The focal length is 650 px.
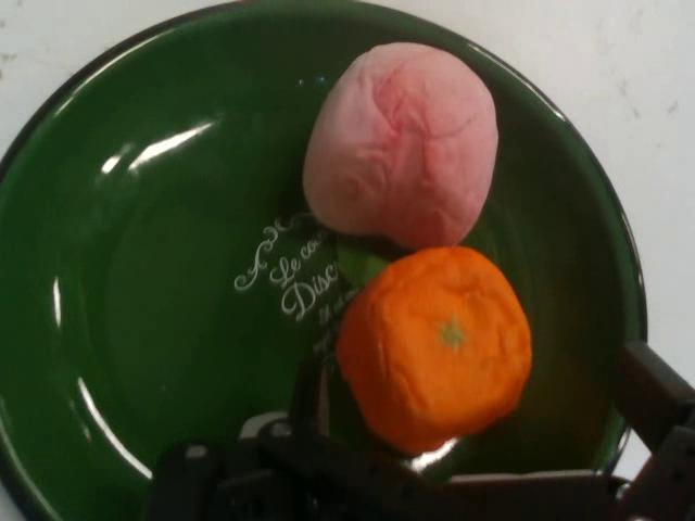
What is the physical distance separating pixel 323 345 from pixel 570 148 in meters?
0.119

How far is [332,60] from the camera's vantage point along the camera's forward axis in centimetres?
26.5

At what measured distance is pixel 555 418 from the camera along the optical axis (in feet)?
0.740

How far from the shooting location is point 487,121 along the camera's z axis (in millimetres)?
217

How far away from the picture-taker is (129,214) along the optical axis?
0.244 metres

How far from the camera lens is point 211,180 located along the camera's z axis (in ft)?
0.837

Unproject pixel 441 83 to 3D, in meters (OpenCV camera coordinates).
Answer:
(0.030, -0.056, 0.209)

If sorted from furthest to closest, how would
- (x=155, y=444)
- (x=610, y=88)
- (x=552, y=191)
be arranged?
(x=610, y=88)
(x=552, y=191)
(x=155, y=444)

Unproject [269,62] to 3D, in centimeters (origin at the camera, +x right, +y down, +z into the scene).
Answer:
(-3.1, -7.9, 26.2)

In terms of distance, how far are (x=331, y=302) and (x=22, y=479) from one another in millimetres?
113

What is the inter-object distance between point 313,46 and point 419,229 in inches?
3.57

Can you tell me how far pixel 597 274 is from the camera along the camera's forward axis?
23.8cm

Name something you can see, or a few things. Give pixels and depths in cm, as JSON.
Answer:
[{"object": "glossy green plate", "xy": [142, 272], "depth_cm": 23.9}, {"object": "orange fruit", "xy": [434, 342], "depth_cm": 19.5}]

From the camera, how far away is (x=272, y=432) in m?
0.126

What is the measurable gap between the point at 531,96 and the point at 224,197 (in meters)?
0.124

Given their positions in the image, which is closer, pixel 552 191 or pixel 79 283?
pixel 79 283

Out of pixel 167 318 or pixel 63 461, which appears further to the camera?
pixel 167 318

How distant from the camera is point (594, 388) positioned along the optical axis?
223 millimetres
